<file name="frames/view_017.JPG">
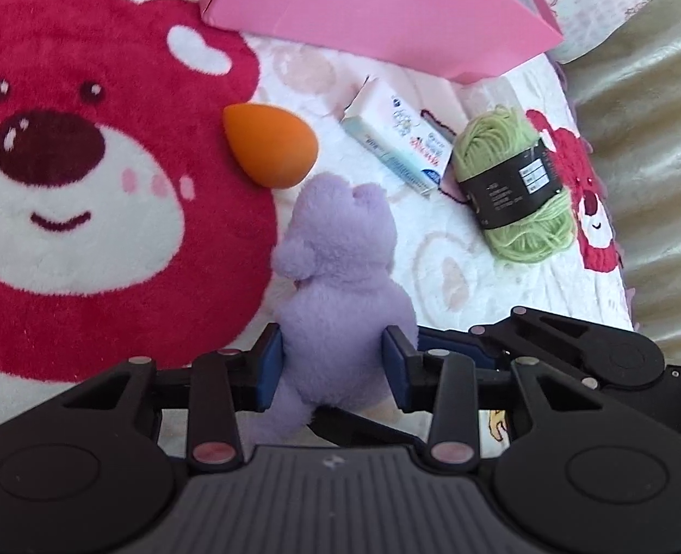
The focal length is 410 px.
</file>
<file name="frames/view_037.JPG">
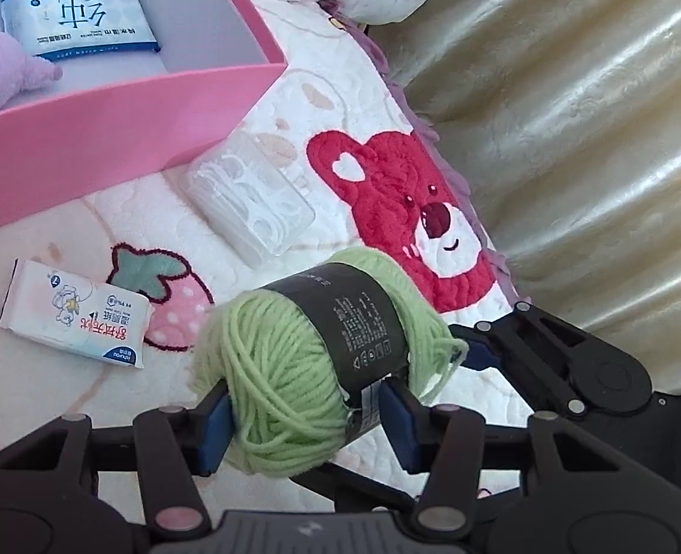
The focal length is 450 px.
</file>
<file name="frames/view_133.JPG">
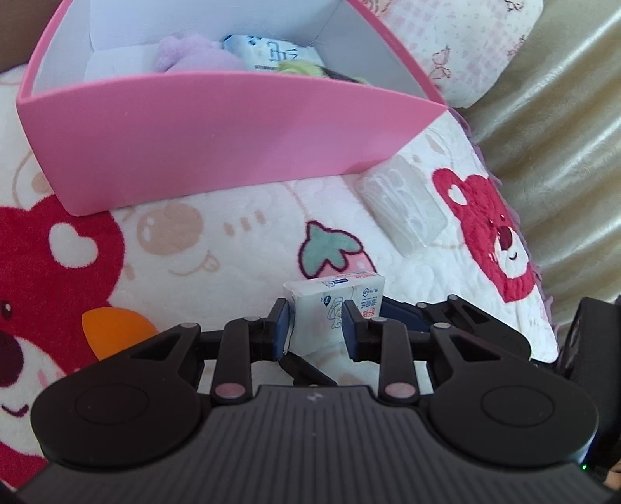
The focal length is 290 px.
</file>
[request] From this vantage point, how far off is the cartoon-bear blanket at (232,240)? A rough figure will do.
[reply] ~8 inches.
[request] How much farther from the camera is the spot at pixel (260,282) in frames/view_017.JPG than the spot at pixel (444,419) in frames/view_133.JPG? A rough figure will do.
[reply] 6 inches.
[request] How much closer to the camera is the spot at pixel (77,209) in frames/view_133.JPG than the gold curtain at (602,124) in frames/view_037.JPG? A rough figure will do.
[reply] 19 inches.
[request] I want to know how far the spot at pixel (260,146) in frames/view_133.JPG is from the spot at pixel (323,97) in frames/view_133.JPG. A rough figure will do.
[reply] ~2 inches.
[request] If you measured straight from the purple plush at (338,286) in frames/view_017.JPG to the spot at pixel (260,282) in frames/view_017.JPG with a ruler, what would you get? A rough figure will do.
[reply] ~2 inches.
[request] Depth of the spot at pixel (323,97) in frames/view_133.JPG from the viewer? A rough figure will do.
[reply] ~6 inches.
